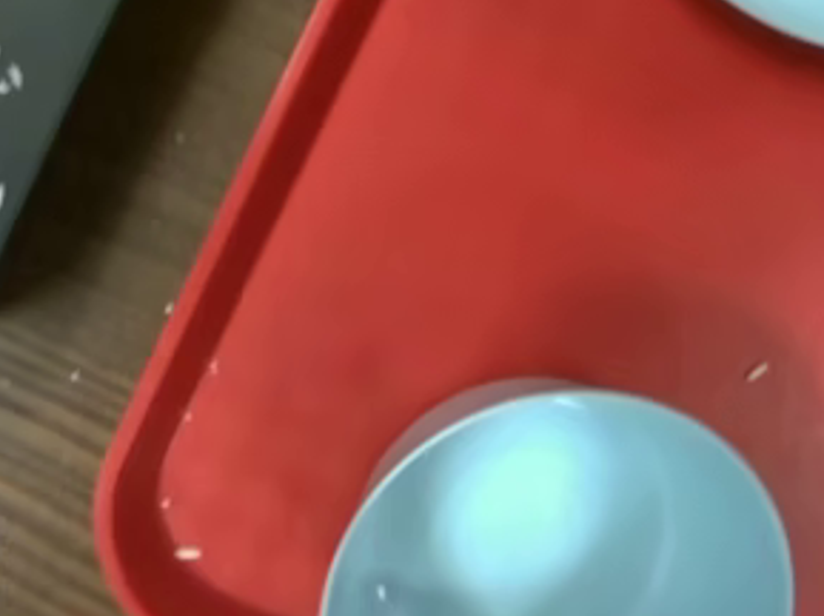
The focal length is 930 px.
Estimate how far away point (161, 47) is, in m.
0.245
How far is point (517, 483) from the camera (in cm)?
26.6
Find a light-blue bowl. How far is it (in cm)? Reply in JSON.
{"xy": [560, 568], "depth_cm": 27.2}
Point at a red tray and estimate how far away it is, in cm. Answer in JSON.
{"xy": [580, 186], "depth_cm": 26.2}
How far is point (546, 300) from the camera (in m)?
0.265
